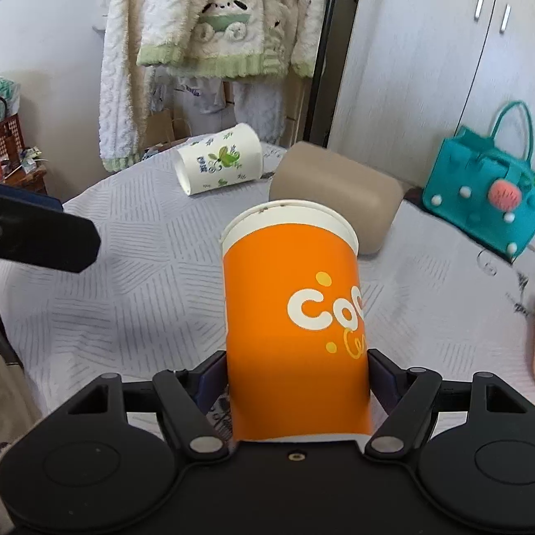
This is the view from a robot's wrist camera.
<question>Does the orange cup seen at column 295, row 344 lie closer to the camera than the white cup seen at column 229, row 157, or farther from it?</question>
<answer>closer</answer>
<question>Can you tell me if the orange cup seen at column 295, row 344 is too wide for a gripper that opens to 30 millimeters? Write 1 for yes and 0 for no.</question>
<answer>1</answer>
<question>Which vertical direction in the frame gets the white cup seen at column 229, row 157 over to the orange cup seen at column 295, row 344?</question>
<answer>down</answer>
